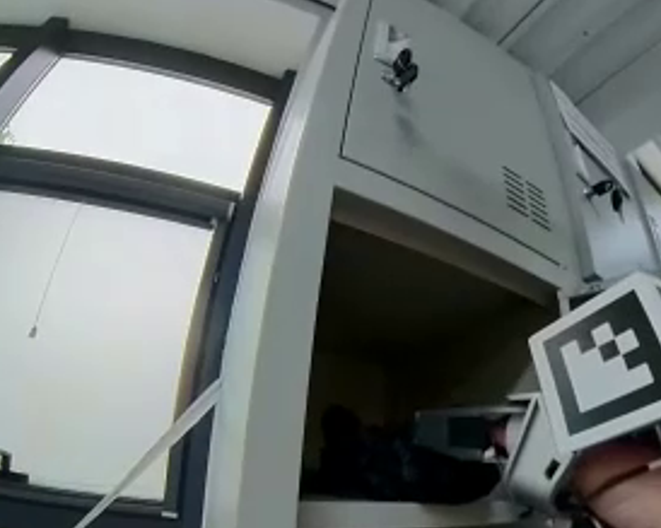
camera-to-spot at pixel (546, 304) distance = 33.9 cm
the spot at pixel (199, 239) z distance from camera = 100.8 cm
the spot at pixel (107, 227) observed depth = 93.7 cm
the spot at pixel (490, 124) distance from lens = 41.2 cm
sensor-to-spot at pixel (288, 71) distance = 144.2 cm
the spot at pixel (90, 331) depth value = 79.3 cm
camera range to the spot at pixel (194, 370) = 81.1 cm
